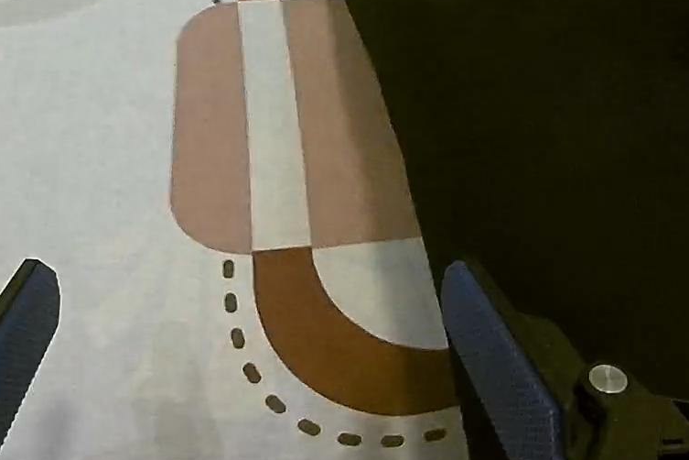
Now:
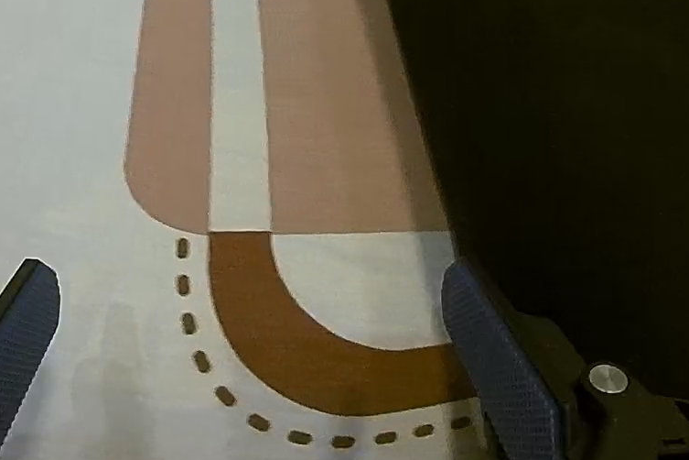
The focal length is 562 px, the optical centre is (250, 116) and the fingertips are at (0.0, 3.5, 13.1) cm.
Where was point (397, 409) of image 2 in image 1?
[446, 406]
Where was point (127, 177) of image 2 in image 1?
[173, 207]
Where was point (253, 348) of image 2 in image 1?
[301, 357]
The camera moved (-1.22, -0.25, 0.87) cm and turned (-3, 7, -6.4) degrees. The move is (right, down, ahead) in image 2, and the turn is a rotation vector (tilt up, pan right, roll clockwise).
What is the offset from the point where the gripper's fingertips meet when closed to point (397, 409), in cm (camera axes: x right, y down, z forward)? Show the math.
Match in image 1: (446, 406)
Lens distortion: too large to triangulate
Estimated depth ≈ 13.9 cm
Right of the camera ≈ 4.1 cm
Down from the camera ≈ 8.2 cm
From the fingertips = (right, down, depth) - fingertips = (4.1, 8.2, 13.9) - (0.0, 3.5, 13.1) = (4.1, 4.7, 0.8) cm
Is that point where the fingertips would close? no
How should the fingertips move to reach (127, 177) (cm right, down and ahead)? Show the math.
Match in image 1: (173, 207)
Lens distortion: small
Corrected for the turn = (173, 207) rotated by (3, -7, 6.4) degrees = (94, 166)
Shift in x = 94 - 127 = -33 px
Pixels from centre = 94 - 250 = -156 px
Depth = (focal length * move right - pixels from centre * move ahead) / shift = (562 * (-1.22) - (-156) * 0.87) / (-33) = (-685.64 - (-135.72)) / (-33) = -549.92 / (-33) = 16.7 cm
Right of the camera = (x - centre x) * depth / focal length = (127 - 250) * 16.7 / 562 = -3.7 cm
Down from the camera = (y - centre y) * depth / focal length = (177 - 116) * 16.7 / 562 = 1.8 cm
From the fingertips = (right, down, depth) - fingertips = (-3.7, 1.8, 16.7) - (0.0, 3.5, 13.1) = (-3.7, -1.7, 3.6) cm
Is that point where the fingertips would close? no
